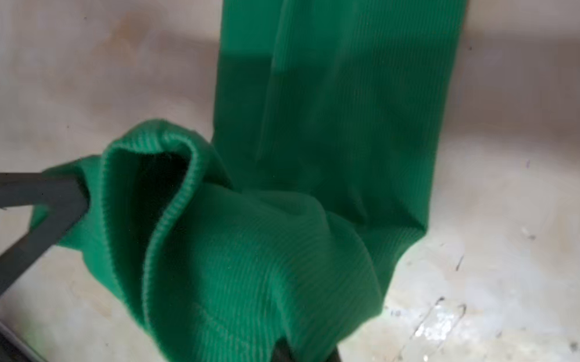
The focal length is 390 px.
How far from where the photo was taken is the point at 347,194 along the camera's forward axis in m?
0.197

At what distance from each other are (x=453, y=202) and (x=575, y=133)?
0.056 meters

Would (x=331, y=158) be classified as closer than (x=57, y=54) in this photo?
Yes

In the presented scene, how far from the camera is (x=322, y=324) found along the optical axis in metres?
0.092

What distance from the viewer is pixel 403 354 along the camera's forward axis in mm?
206

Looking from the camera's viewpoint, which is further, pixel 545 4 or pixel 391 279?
pixel 391 279

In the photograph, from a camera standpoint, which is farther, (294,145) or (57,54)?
(57,54)

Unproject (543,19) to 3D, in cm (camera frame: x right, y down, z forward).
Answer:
(10.5, -6.3, 15.3)

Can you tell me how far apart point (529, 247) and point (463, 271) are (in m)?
0.030

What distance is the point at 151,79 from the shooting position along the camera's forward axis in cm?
28.0

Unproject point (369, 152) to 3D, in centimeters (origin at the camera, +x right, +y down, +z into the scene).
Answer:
(4.0, -1.3, 19.1)

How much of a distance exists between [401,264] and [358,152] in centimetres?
5.8

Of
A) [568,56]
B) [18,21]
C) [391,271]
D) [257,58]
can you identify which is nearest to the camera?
[568,56]

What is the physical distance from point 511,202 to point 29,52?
0.408m

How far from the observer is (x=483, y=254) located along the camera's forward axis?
7.02 inches

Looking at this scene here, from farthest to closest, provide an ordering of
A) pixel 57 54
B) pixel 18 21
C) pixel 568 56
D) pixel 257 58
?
pixel 18 21 > pixel 57 54 > pixel 257 58 > pixel 568 56

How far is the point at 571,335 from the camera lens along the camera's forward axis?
0.540ft

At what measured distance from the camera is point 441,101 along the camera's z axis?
0.578 feet

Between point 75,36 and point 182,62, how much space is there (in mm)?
126

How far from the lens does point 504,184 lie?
170 millimetres

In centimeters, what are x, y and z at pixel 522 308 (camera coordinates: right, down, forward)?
(10.3, 5.2, 17.3)

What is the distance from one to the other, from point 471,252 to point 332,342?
0.116 meters

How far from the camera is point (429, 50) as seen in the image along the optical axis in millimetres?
174
